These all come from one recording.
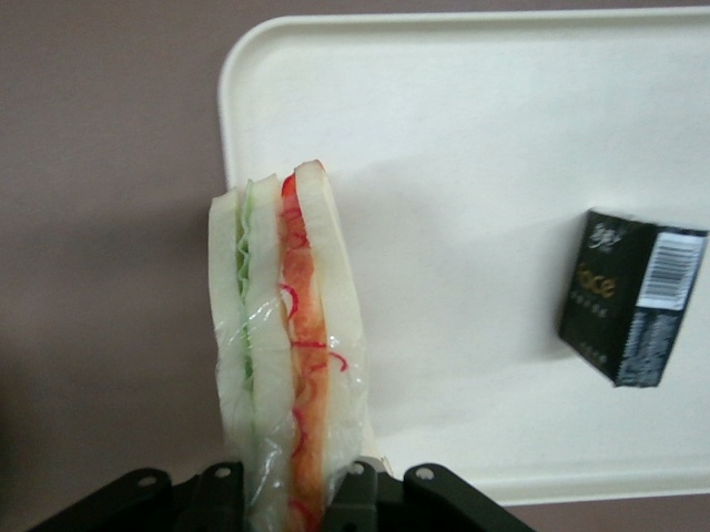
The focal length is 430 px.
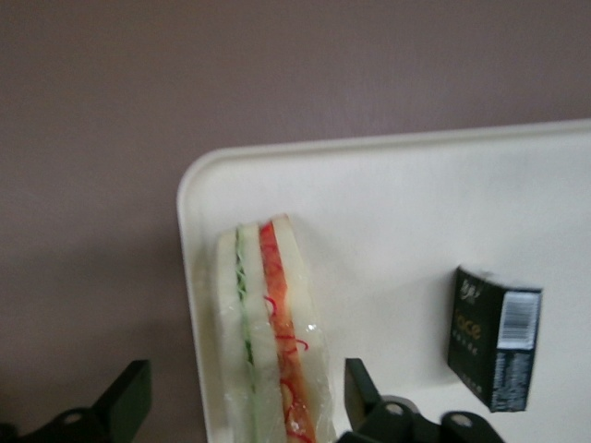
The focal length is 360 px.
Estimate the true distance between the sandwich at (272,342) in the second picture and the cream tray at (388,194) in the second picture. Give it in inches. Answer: 4.9 inches
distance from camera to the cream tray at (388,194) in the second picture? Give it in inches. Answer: 9.6 inches
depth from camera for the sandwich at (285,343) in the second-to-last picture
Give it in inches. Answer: 5.2 inches
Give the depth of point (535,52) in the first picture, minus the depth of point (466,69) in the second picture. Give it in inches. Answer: -1.2 inches
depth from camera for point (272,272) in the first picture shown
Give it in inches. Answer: 5.7 inches
